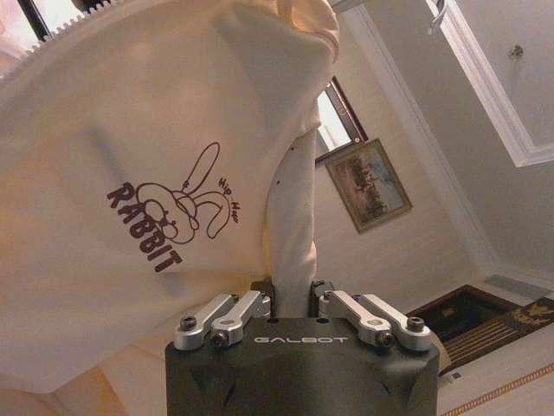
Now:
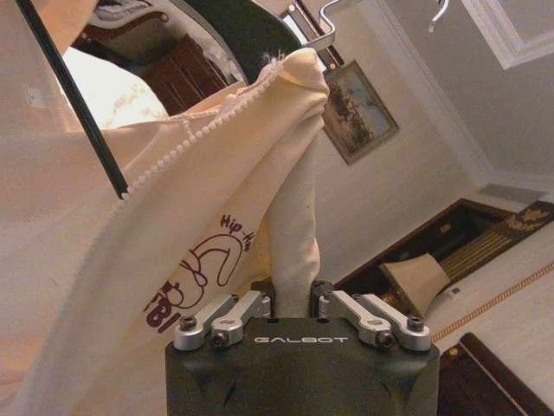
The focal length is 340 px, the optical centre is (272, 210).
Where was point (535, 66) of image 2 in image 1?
[545, 168]
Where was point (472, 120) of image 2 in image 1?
[482, 209]
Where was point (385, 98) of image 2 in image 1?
[402, 176]
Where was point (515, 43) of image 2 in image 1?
[527, 145]
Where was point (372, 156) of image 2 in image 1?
[383, 228]
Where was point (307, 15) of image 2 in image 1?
[342, 94]
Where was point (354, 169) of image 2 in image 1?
[364, 238]
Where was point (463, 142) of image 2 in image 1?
[472, 230]
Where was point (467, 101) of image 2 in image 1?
[479, 192]
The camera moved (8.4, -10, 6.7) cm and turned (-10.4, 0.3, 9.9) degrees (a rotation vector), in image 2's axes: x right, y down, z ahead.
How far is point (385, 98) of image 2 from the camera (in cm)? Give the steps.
Match in image 1: (402, 176)
Lens distortion: small
With the camera's turn undone = (402, 176) rotated by (10.4, -0.3, -9.9) degrees = (392, 89)
Parallax in y = 89 − 98 = -9 px, too small to triangulate
Depth ≈ 336.8 cm
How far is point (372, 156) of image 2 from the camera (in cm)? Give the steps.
Match in image 1: (383, 228)
Lens distortion: small
With the camera's turn undone = (383, 228) rotated by (10.4, -0.3, -9.9) degrees = (378, 147)
Parallax in y = 147 − 156 = -9 px, too small to triangulate
Depth ≈ 347.6 cm
